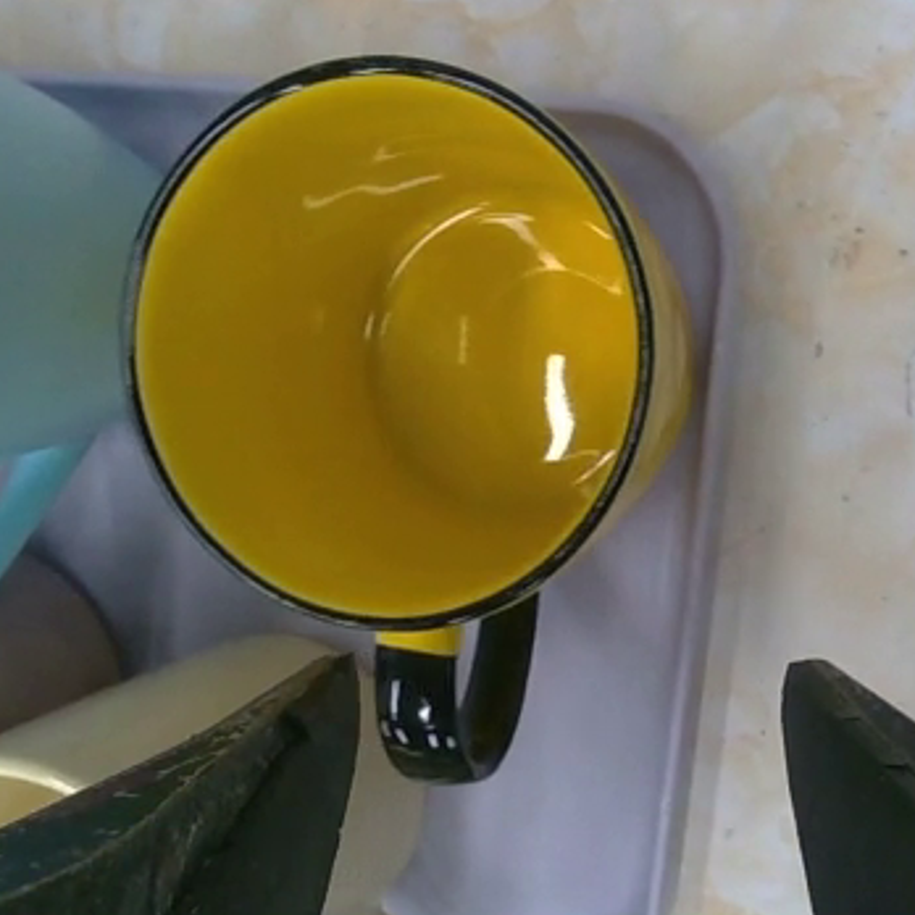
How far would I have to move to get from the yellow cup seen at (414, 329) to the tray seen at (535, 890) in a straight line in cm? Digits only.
14.1
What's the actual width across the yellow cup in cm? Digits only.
8.7
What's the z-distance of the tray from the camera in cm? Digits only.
26.0
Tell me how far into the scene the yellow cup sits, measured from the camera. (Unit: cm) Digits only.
23.7
